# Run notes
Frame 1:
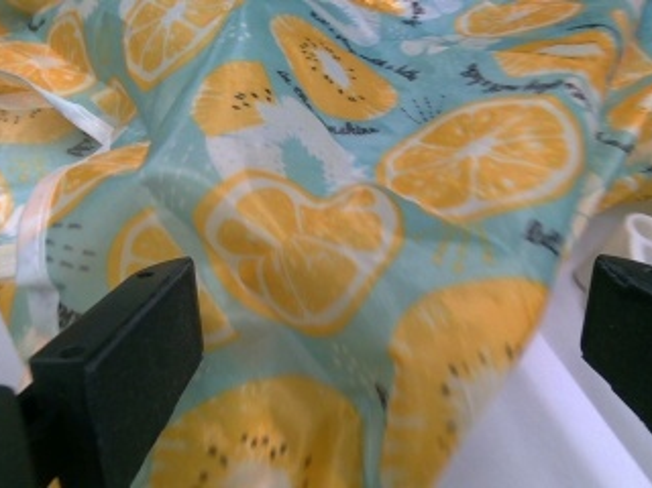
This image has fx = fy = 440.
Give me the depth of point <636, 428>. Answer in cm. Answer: Approximately 15.5 cm
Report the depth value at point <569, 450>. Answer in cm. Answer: Approximately 14.6 cm
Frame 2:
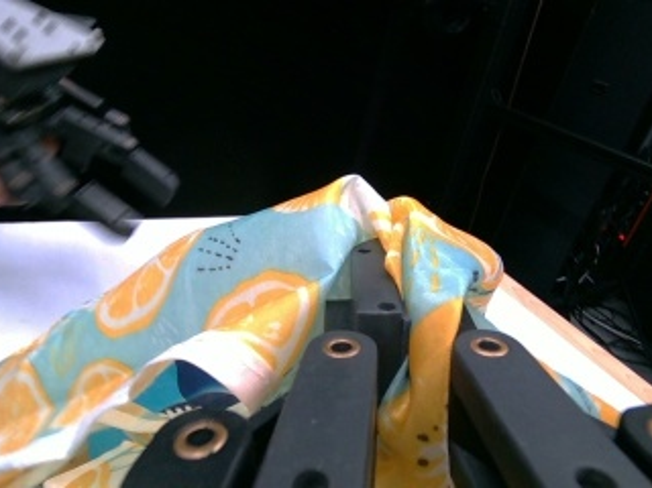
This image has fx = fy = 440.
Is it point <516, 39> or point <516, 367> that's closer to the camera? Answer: Point <516, 367>
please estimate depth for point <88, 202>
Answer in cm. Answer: Approximately 29.1 cm
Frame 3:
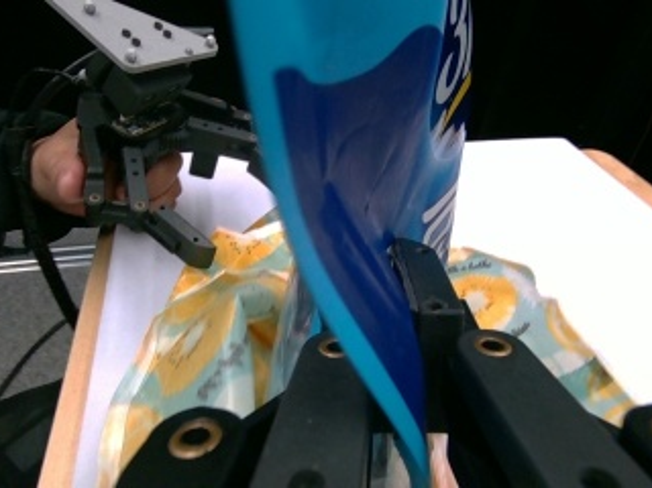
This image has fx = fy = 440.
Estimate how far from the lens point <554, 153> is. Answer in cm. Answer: Approximately 49.6 cm
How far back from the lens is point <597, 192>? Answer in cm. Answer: Approximately 44.0 cm
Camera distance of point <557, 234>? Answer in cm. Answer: Approximately 38.2 cm
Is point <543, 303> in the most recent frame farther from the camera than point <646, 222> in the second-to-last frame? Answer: No
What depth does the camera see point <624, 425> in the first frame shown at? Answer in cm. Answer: Approximately 15.5 cm
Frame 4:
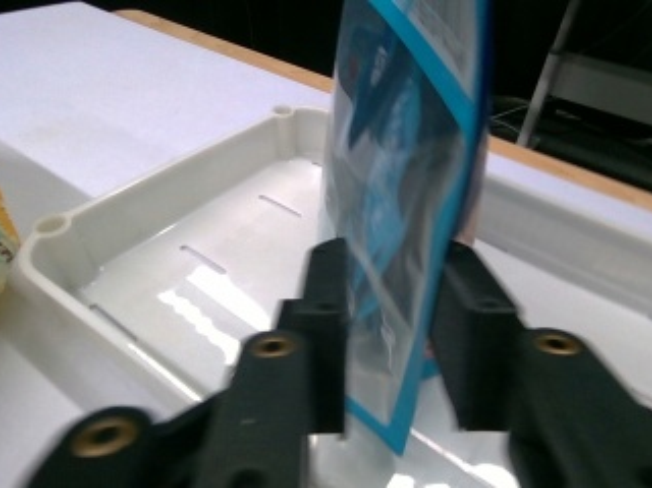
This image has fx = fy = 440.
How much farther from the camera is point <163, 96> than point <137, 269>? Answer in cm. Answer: Approximately 15.7 cm
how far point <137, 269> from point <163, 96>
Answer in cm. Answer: Approximately 21.8 cm
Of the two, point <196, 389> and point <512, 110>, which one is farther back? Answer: Point <512, 110>
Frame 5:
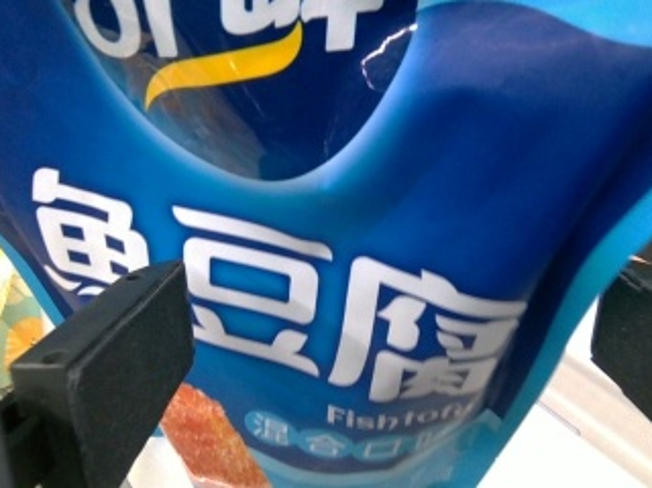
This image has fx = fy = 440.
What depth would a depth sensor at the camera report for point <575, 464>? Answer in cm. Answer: Approximately 20.4 cm
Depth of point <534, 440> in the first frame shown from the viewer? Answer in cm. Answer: Approximately 14.6 cm
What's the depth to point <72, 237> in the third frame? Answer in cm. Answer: Approximately 131.6 cm
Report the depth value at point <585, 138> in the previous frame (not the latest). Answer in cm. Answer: Approximately 168.0 cm
